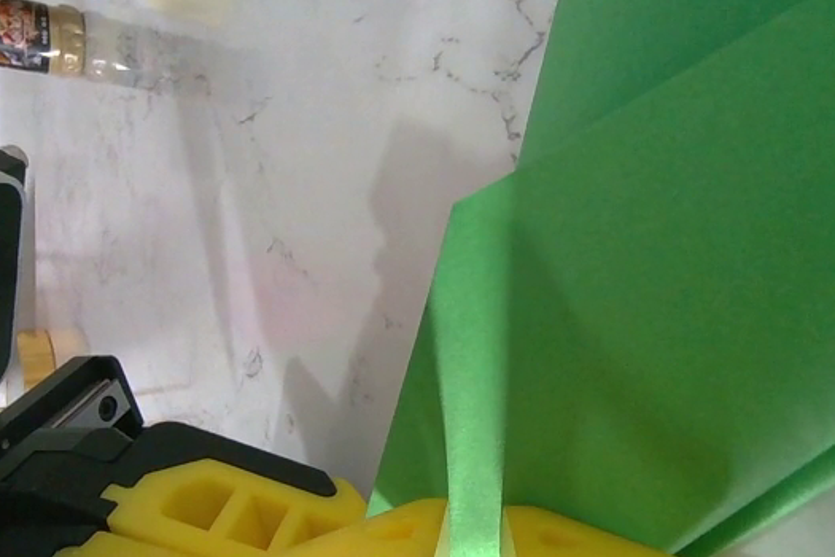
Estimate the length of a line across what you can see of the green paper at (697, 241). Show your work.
Actual size ≈ 4.5 cm
Edge pixels: (623, 106), (831, 482)
Size in pixels = √((831 − 623)² + (482 − 106)²) = 430 px
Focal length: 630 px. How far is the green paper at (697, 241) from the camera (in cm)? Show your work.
Distance = focal length × actual size / size in pixels = 630 × 4.5 / 430 = 6.6 cm
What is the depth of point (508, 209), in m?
0.078
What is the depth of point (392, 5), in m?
0.124
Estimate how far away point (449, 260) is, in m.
0.085
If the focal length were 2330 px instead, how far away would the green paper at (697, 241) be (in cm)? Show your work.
Distance = focal length × actual size / size in pixels = 2330 × 4.5 / 430 = 24.4 cm
